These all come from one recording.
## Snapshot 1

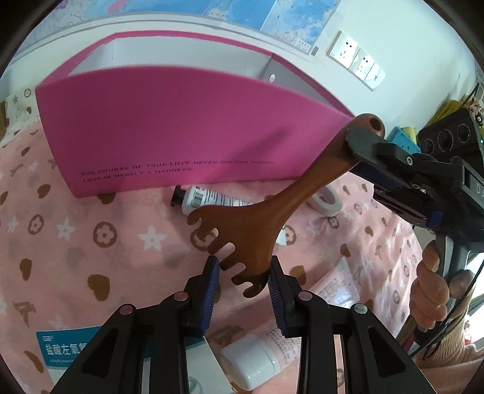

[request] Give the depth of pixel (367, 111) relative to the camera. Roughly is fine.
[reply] 47 cm.
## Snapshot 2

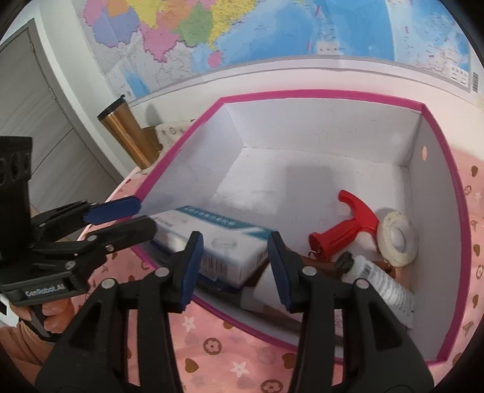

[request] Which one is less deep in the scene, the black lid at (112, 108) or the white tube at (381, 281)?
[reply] The white tube.
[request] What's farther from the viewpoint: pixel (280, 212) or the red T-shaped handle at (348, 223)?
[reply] Pixel (280, 212).
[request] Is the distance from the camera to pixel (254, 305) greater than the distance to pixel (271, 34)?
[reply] No.
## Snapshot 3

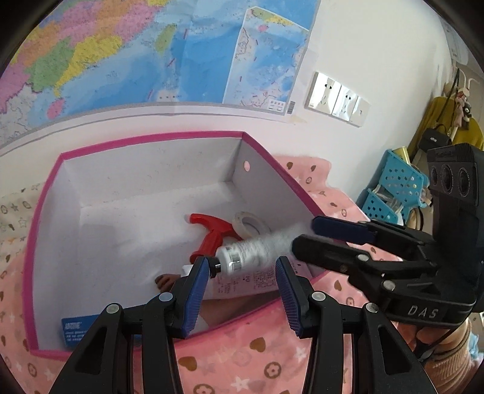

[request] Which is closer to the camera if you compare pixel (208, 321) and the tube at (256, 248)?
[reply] The tube at (256, 248).
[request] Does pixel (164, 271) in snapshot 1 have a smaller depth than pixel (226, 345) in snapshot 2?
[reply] Yes.
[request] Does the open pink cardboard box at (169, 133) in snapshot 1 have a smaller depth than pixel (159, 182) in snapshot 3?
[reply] Yes.
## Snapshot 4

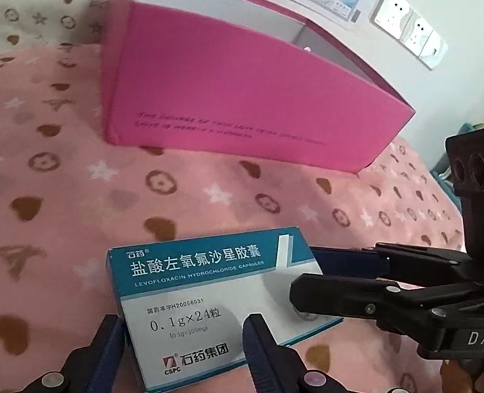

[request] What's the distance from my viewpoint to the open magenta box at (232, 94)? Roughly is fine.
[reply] 21 cm.
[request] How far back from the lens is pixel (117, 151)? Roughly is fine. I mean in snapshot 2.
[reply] 109 cm.
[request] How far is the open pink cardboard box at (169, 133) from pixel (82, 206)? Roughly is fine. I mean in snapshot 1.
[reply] 10 cm.
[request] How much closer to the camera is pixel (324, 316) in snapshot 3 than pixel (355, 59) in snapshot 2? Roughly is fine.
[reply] 9 cm.
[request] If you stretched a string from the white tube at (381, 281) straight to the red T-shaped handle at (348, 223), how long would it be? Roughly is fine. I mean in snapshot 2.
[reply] 8 cm.
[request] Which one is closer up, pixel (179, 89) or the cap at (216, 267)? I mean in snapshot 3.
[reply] The cap at (216, 267).
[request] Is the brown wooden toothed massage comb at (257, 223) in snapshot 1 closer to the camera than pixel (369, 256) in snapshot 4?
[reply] Yes.
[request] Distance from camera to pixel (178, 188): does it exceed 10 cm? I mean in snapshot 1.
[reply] Yes.
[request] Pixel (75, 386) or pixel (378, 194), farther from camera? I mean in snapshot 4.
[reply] Pixel (378, 194).
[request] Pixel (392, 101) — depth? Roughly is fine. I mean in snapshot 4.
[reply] 26 cm.
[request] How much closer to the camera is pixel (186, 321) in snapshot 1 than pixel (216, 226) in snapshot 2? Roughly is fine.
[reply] 8 cm.
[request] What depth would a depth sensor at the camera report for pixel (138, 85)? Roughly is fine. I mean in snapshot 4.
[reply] 17 cm.
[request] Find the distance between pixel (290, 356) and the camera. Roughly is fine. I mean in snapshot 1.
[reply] 8 cm.
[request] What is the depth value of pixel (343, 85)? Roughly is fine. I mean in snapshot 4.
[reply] 23 cm.
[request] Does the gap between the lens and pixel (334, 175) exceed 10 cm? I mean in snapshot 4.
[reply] Yes.
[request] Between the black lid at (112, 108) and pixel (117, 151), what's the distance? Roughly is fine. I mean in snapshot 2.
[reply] 94 cm.
